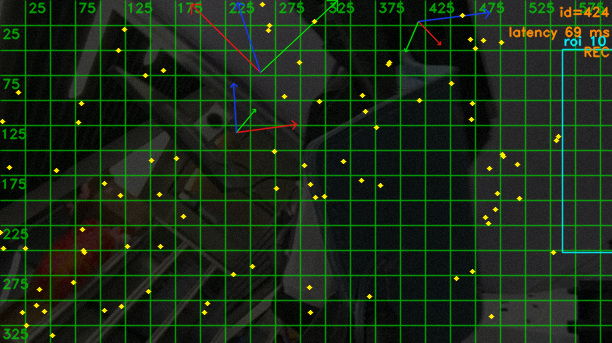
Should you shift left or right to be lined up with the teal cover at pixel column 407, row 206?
Should be right.
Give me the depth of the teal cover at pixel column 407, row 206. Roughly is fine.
Estimated at 15 cm.
